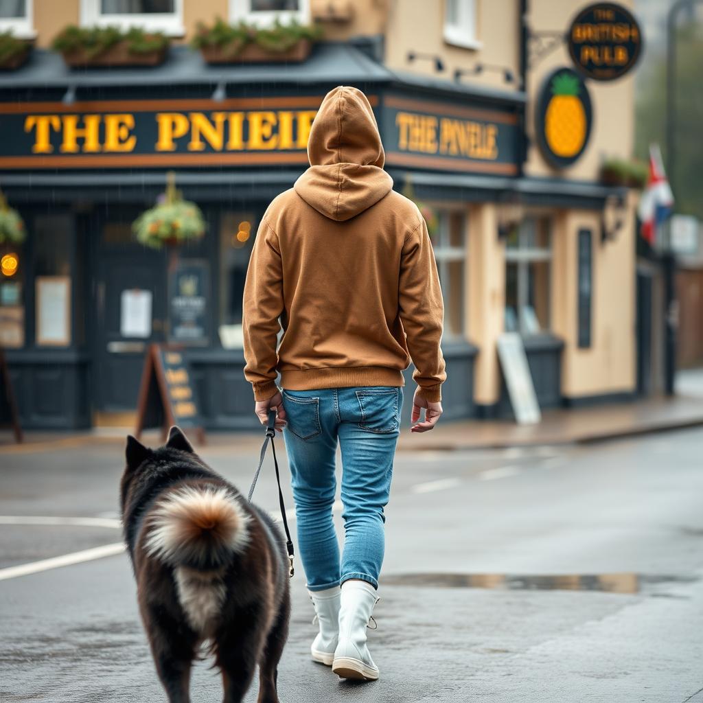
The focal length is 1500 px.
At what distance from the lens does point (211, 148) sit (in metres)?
18.3

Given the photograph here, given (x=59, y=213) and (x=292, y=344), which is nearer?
(x=292, y=344)

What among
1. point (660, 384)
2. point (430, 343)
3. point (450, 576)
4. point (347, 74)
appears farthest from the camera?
point (660, 384)

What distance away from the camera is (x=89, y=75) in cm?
1862

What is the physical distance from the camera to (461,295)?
814 inches

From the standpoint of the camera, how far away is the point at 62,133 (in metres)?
18.8

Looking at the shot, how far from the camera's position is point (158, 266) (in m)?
18.8

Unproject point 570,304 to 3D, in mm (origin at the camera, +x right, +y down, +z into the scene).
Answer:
(3292, -706, 22453)

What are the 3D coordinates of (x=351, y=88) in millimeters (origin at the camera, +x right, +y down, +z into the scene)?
(-1, -1000, 5699)

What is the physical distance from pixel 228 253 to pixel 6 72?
368cm

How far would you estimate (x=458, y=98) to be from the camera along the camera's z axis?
19.6 metres

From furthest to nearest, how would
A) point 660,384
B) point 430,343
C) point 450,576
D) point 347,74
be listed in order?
1. point 660,384
2. point 347,74
3. point 450,576
4. point 430,343

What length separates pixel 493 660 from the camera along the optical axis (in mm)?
6090

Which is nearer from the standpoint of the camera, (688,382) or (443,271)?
(443,271)

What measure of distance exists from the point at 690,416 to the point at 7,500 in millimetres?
12037

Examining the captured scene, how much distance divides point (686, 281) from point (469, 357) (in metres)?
19.3

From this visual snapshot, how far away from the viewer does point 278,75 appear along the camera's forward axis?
18.0 meters

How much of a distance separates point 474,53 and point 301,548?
50.1 feet

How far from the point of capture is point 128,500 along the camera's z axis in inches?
198

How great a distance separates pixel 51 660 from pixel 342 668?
1434 mm

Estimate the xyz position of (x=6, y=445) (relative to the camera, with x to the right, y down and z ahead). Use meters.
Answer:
(-3.97, 1.08, 17.22)

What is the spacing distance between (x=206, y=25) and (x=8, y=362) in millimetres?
4863

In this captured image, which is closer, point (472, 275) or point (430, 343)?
point (430, 343)
